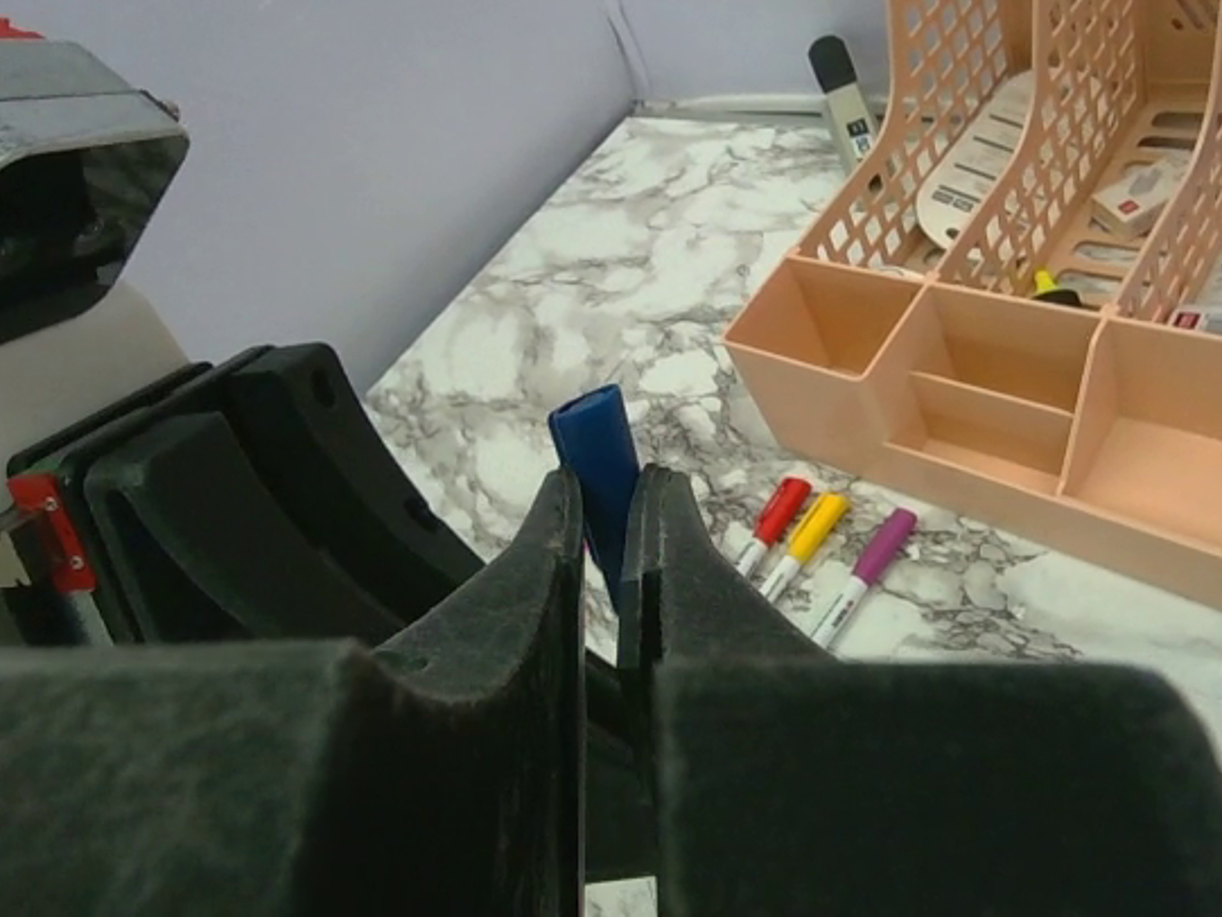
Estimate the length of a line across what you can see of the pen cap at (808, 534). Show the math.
Physical size ≈ 3.9 cm
Endpoints: (792, 557), (838, 495)
Size in the image = sqrt((838 - 792)^2 + (557 - 495)^2) = 77 px
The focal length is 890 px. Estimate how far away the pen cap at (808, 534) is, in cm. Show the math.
Distance from the camera = focal length * physical size / size in the image = 890 * 3.9 / 77 = 45.1 cm
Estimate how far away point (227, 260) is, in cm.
64.2
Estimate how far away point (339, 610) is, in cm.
15.0
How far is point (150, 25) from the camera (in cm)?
57.4
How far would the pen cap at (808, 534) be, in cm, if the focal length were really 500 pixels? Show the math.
Distance from the camera = focal length * physical size / size in the image = 500 * 3.9 / 77 = 25.3 cm
